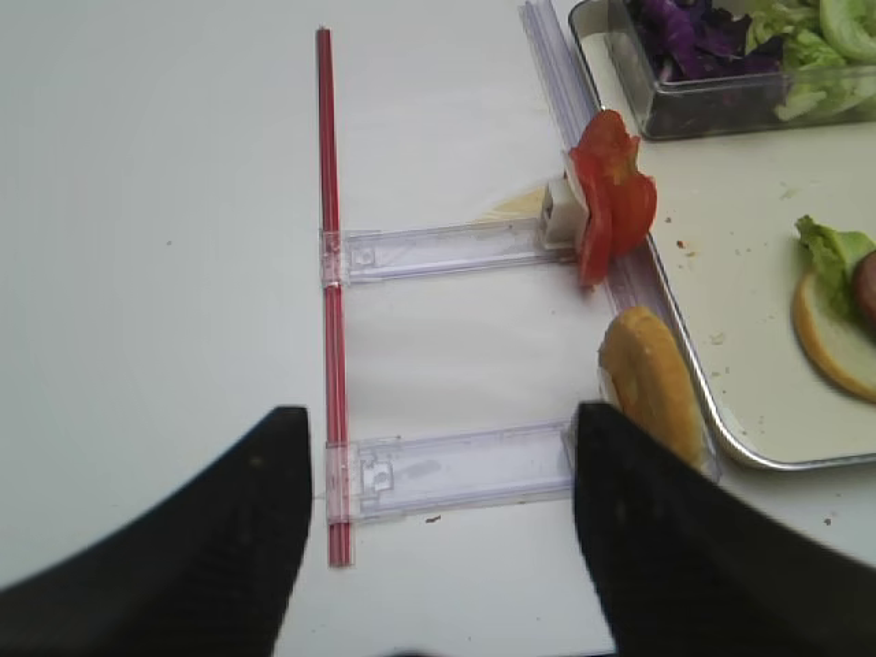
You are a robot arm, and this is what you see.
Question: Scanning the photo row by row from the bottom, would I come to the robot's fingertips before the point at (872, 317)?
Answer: yes

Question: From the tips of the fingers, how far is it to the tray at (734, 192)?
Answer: 36.8 cm

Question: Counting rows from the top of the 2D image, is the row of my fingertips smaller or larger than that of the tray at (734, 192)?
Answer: larger

